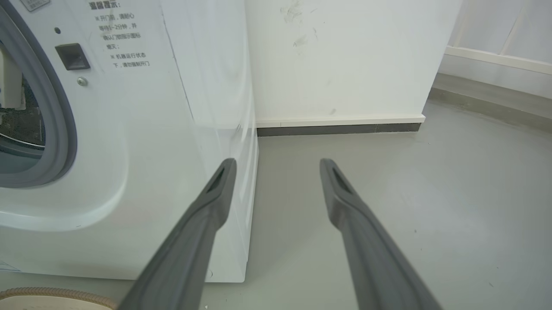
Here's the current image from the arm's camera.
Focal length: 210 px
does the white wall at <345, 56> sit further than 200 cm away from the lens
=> no
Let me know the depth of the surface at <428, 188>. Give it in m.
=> 0.653 m
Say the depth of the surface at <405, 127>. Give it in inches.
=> 34.5 in
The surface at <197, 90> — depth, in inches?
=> 8.2 in
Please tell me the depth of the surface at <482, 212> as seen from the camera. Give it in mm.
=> 572 mm
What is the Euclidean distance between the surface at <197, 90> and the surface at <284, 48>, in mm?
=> 592 mm
